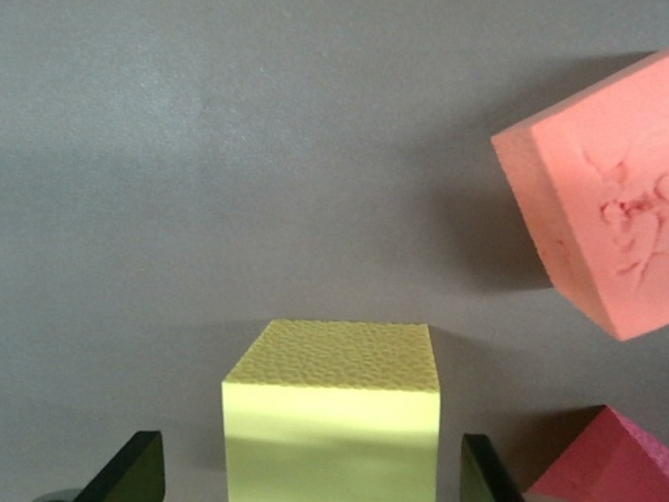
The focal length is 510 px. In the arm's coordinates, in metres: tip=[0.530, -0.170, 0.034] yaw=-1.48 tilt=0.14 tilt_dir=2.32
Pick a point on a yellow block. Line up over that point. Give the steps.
Yellow block: at (329, 459)
Going straight down, the gripper lands at: (312, 466)
Error right in the image ~ 0.010 m
Error up in the image ~ 0.016 m
Image right, in the arm's axes = (cos(yaw), sin(yaw)) = (cos(-1.48), sin(-1.48)) = (0.091, -0.996)
Image up, in the arm's axes = (-sin(yaw), cos(yaw)) = (0.996, 0.091)
Move = error right * image right + error up * image up = 0.010 * (0.091, -0.996) + 0.016 * (0.996, 0.091) = (0.017, -0.009) m
New position = tip + move = (0.530, -0.170) + (0.017, -0.009) = (0.547, -0.179) m
Distance to move = sqrt(0.017**2 + (-0.009)**2) = 0.019 m
Lined up already (within 0.02 m)? 0.019 < 0.02, so yes
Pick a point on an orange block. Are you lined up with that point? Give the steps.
Orange block: at (647, 211)
Going straight down, the gripper lands at: (312, 466)
Error right in the image ~ 0.088 m
Error up in the image ~ 0.082 m
Image right, in the arm's axes = (cos(yaw), sin(yaw)) = (cos(-1.48), sin(-1.48)) = (0.091, -0.996)
Image up, in the arm's axes = (-sin(yaw), cos(yaw)) = (0.996, 0.091)
Move = error right * image right + error up * image up = 0.088 * (0.091, -0.996) + 0.082 * (0.996, 0.091) = (0.090, -0.080) m
New position = tip + move = (0.530, -0.170) + (0.090, -0.080) = (0.620, -0.250) m
Distance to move = sqrt(0.090**2 + (-0.080)**2) = 0.120 m
Lined up (within 0.02 m)? 0.120 >= 0.02, so no
